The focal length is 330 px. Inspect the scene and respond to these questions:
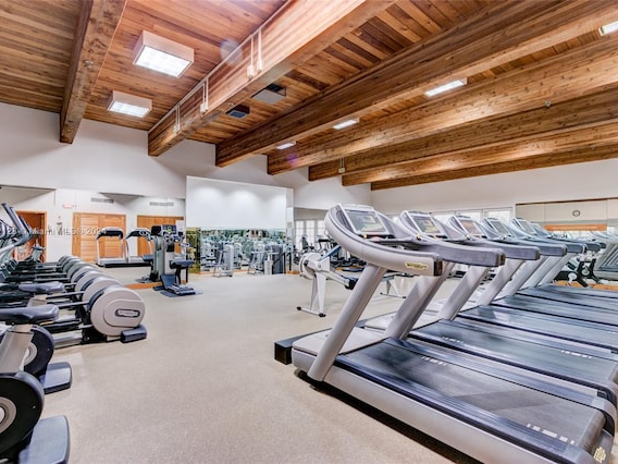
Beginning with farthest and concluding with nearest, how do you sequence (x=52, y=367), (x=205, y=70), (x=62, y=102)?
(x=62, y=102) > (x=205, y=70) > (x=52, y=367)

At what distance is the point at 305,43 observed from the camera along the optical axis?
307 centimetres

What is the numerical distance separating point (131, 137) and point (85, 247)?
9.08 ft

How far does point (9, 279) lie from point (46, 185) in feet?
8.59

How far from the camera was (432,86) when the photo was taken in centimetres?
409

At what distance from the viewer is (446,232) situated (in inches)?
131

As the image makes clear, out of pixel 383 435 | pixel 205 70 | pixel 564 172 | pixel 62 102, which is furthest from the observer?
pixel 564 172

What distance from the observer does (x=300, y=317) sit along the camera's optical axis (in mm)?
4617

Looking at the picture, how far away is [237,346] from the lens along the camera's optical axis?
3.44m

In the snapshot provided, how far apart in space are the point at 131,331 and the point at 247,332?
4.16 ft

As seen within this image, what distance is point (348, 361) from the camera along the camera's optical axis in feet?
7.83

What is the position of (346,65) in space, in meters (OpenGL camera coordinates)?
(0.54, 2.40, -4.70)

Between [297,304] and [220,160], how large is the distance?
17.4 ft

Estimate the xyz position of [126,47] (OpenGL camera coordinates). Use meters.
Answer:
(-2.46, 2.49, -4.45)

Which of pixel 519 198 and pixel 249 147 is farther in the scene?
pixel 519 198

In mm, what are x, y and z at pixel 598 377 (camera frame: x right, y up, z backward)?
(1952, -978, -2156)

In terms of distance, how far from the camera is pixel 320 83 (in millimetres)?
5329

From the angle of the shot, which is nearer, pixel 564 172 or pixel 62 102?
pixel 62 102

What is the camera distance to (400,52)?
425 centimetres

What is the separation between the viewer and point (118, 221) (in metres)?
7.80

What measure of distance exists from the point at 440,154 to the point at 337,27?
601 cm

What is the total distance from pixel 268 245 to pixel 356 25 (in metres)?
7.67

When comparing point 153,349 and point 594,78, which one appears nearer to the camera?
point 153,349
